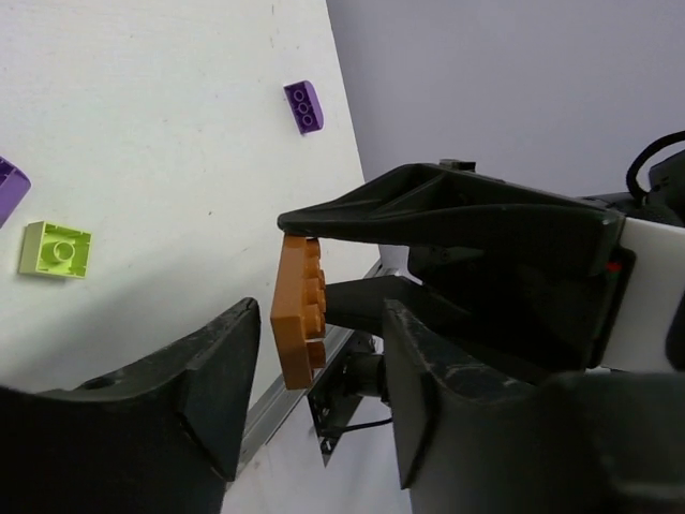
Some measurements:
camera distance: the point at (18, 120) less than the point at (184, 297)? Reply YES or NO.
YES
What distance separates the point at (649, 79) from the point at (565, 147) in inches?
The estimated distance from the point at (565, 147) to the point at (649, 79) is 5.1in.
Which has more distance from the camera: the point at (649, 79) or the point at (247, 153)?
Between the point at (247, 153) and the point at (649, 79), the one lying at greater depth is the point at (649, 79).
